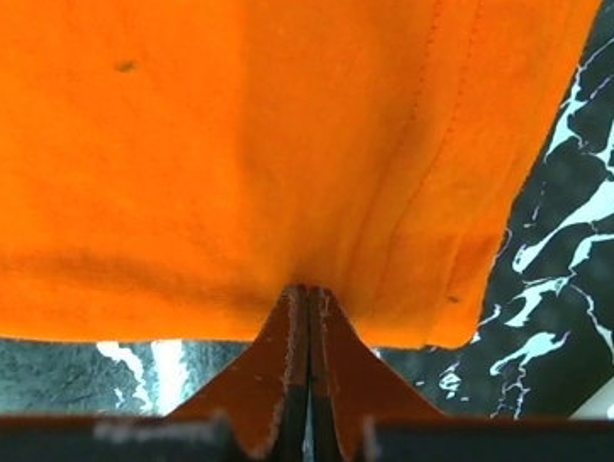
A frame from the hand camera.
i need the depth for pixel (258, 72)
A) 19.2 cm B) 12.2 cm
B)
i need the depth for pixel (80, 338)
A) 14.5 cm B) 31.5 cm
A)
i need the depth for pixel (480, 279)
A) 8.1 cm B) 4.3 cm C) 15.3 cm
C)
